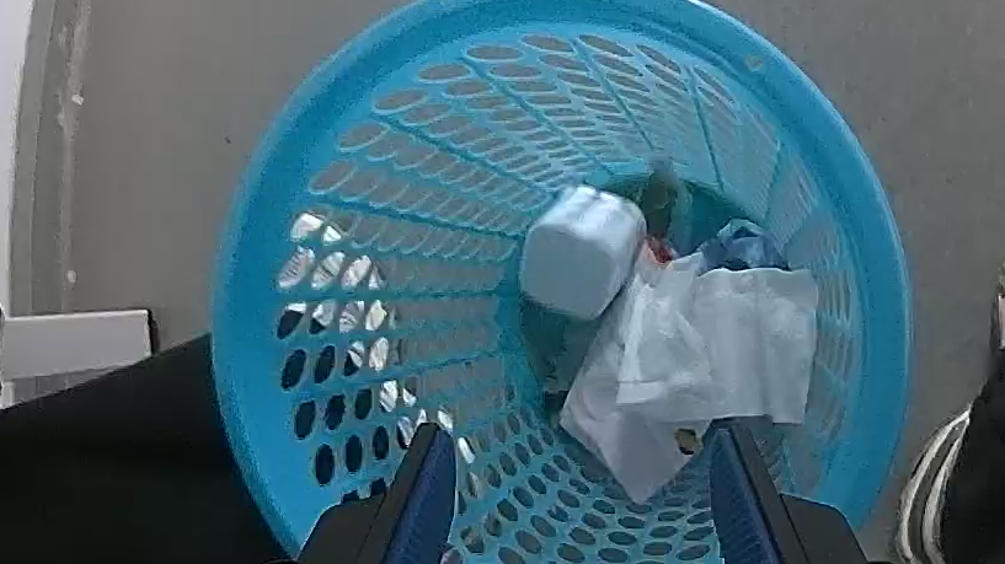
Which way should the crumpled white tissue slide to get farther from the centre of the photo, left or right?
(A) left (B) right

(B)

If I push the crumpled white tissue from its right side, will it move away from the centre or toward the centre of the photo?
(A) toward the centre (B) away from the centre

(A)

